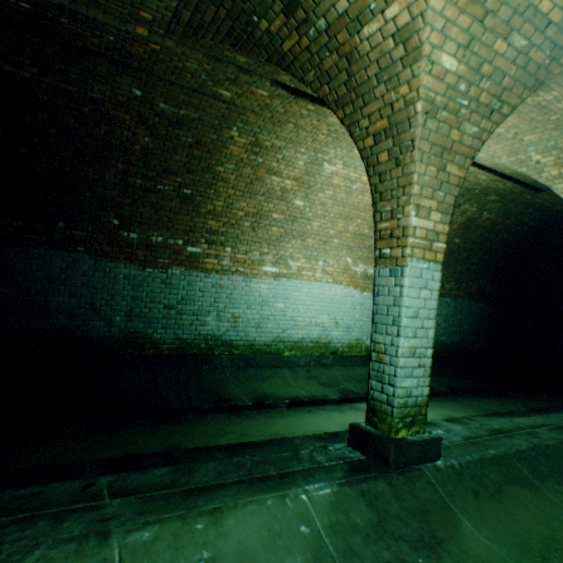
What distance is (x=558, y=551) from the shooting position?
2.87 m

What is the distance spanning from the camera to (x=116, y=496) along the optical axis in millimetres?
2727

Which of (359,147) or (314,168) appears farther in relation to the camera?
(314,168)

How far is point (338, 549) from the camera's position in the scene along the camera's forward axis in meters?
2.57

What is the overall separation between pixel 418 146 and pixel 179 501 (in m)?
3.34

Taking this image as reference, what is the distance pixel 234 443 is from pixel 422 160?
3.74 meters

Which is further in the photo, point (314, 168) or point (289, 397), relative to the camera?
point (314, 168)

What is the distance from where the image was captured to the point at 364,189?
860 centimetres

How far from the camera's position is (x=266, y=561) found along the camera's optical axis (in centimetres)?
239

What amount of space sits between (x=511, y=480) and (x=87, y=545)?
3.61 m

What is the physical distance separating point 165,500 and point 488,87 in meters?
4.18

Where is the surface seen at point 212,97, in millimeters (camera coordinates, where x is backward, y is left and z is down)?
(-6219, 1014, -2741)

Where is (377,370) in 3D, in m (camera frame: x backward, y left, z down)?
(-3.84, -0.94, 0.88)

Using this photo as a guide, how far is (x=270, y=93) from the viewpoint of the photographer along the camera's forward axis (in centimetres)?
574

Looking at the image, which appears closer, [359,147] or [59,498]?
[59,498]

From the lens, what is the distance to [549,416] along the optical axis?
574 cm

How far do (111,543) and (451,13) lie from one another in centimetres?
418

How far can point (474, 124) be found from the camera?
11.9ft

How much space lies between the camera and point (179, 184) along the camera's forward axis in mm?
7342

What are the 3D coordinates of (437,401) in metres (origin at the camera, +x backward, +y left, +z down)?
(-8.42, -3.39, 2.60)

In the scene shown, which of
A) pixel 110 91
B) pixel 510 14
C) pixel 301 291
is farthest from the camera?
pixel 301 291

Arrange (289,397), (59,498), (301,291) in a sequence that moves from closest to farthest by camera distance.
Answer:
(59,498) < (289,397) < (301,291)

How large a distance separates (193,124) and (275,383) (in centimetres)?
485
